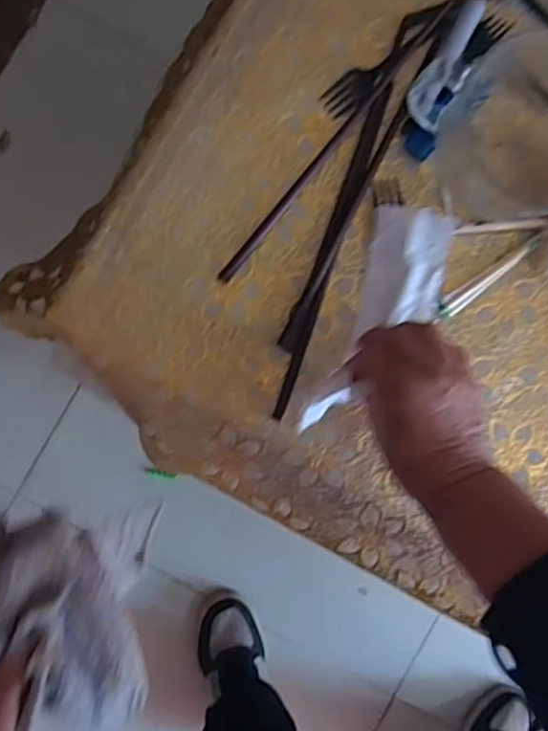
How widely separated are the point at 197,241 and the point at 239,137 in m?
0.079

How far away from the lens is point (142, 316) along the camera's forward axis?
42.2 centimetres

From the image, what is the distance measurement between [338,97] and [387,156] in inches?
2.10

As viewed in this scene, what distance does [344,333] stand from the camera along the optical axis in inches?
17.37

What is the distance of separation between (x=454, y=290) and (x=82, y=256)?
0.257 metres

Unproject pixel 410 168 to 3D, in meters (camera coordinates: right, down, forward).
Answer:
(0.096, -0.138, 0.442)

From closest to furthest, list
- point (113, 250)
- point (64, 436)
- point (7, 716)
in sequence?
point (7, 716) < point (113, 250) < point (64, 436)

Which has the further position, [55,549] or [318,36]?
[318,36]

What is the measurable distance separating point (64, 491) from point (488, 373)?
610mm

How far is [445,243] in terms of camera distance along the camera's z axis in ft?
1.397

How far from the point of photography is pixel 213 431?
43.4cm

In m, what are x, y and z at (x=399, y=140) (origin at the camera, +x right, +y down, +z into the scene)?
(0.088, -0.158, 0.439)

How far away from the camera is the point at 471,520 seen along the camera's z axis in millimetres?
335

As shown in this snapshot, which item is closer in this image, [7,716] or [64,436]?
[7,716]

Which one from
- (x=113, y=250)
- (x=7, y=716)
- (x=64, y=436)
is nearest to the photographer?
(x=7, y=716)

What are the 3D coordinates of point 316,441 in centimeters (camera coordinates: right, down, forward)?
(2.9, 5.3, 43.7)

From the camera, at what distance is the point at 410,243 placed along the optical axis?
0.420m

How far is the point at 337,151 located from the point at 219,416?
0.202 metres

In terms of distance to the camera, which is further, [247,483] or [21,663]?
[247,483]

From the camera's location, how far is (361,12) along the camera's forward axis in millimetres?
435

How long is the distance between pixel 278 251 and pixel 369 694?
2.386 ft

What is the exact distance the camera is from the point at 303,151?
435 millimetres

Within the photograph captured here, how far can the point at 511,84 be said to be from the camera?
44.1 centimetres
